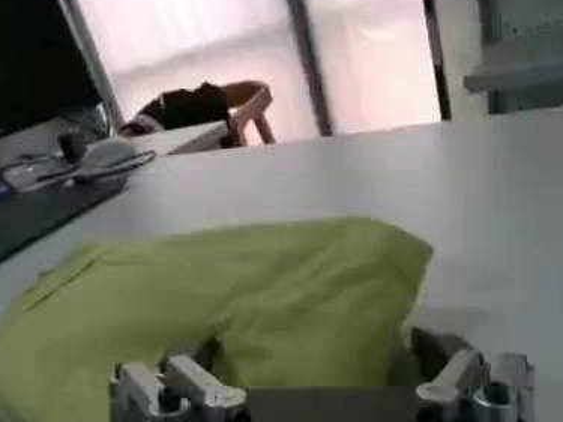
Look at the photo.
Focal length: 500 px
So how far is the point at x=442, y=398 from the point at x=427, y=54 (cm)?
It comes to 166.1cm.
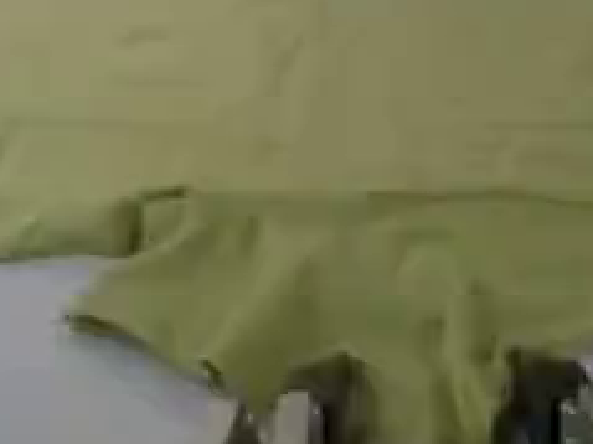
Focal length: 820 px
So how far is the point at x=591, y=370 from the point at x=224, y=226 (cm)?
It comes to 13.2cm.
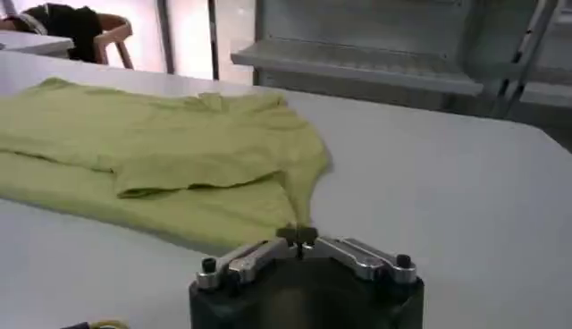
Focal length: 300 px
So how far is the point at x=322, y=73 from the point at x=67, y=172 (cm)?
It comes to 91.9cm.
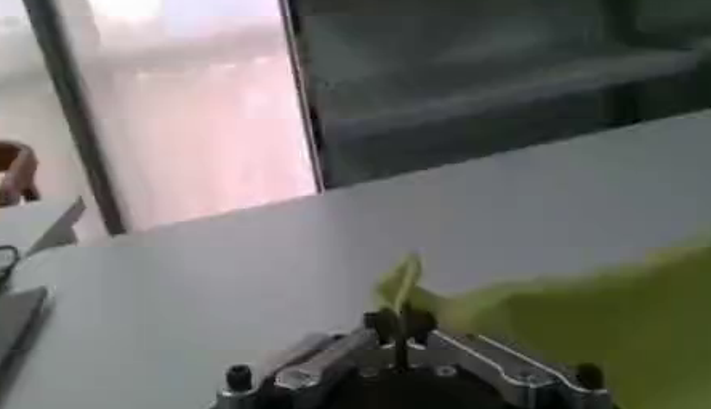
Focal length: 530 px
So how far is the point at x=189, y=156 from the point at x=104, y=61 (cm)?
It comes to 37.3cm.
